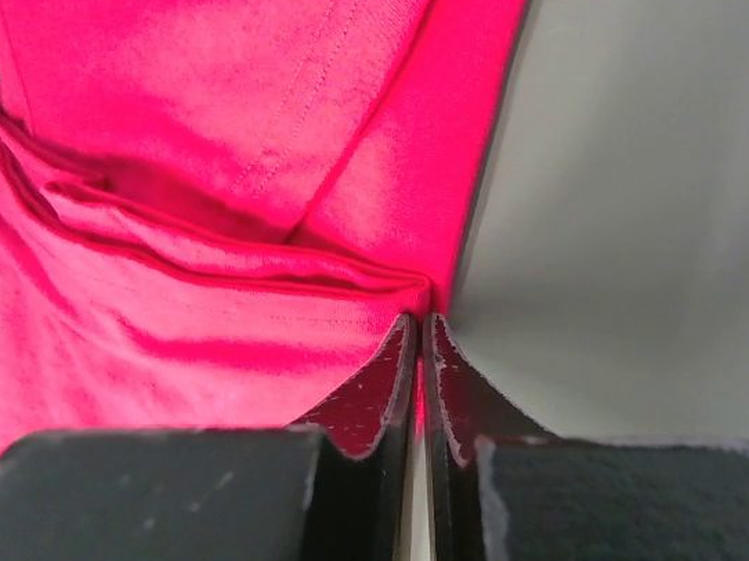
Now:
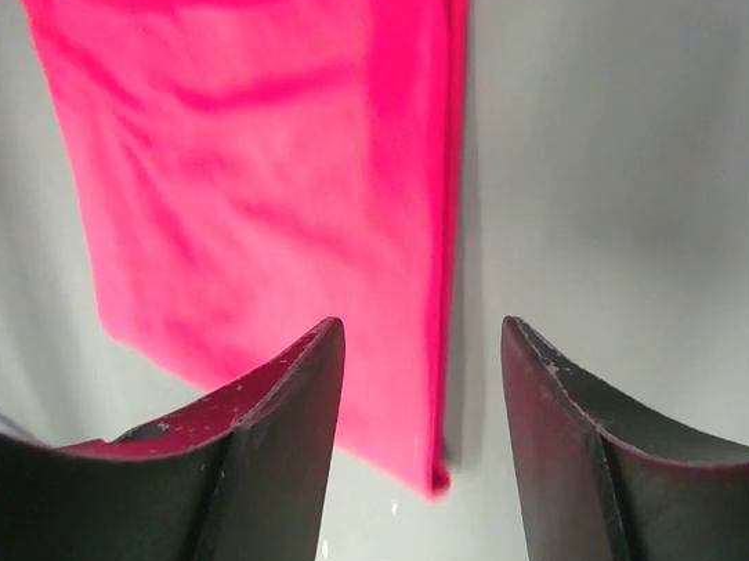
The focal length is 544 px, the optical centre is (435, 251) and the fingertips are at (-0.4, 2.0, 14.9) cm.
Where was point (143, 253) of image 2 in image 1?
[49, 420]
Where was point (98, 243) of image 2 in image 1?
out of view
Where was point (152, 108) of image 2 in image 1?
[86, 318]
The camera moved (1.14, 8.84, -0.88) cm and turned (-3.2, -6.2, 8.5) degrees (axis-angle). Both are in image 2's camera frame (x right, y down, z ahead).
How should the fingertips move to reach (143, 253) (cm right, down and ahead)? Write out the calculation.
Match in image 1: (49, 420)
Lens distortion: small
With the camera's turn undone = (49, 420) rotated by (3.2, 6.2, -8.5) degrees = (161, 424)
Parallax in y = 424 - 253 = 171 px
Pixels from centre = 424 - 251 = 173 px
Depth = (focal length * move down - pixels from centre * move ahead) / parallax = (544 * 8.84 - 173 * (-0.88)) / 171 = (4808.96 - (-152.24)) / 171 = 4961.2 / 171 = 29.0 cm
Right of the camera: about -15.8 cm
Down from the camera: about 0.1 cm
From the fingertips = (right, down, depth) - fingertips = (-15.8, 0.1, 29.0) - (-0.4, 2.0, 14.9) = (-15.4, -1.9, 14.1) cm
Would the fingertips close on that exact spot? no
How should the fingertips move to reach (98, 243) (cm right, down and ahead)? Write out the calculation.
Match in image 1: out of view, so can't triangulate
Depth by eye: about 29.6 cm
Right of the camera: about -18.6 cm
Down from the camera: about -0.4 cm
From the fingertips = (right, down, depth) - fingertips = (-18.6, -0.4, 29.6) - (-0.4, 2.0, 14.9) = (-18.2, -2.4, 14.7) cm
Would the fingertips close on that exact spot? no
